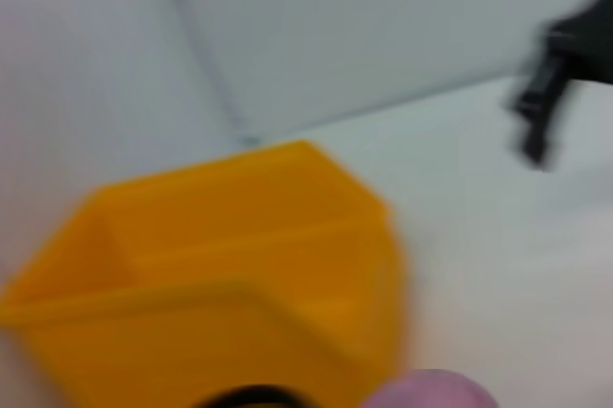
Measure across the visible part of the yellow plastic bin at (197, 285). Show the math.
True size ≈ 24.8 cm
Opposite edges: (20, 274), (404, 274)
Apparent size = 404 - 20 = 384 px
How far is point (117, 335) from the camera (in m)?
0.416
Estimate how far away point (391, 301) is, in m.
0.455
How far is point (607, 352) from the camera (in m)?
0.390
